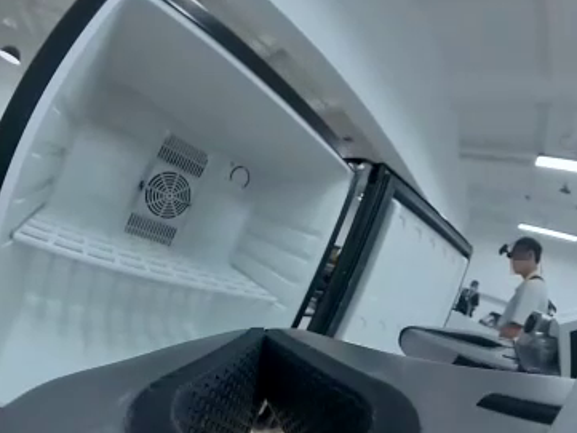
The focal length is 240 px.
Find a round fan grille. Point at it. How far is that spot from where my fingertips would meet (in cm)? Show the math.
Where the fingertips would meet: at (273, 321), depth ≈ 11.0 cm
Round fan grille: at (168, 197), depth ≈ 40.0 cm
Forward = object depth - fingertip depth = 40.0 - 11.0 = 29.0 cm
Right of the fingertips ≈ -16.0 cm
Down from the fingertips ≈ -7.7 cm
Straight-line distance = sqrt(forward^2 + right^2 + down^2) = sqrt(29.0^2 + (-16.0)^2 + (-7.7)^2) = 34.0 cm
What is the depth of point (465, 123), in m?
2.807
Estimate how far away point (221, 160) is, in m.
0.458
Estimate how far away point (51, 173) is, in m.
0.247
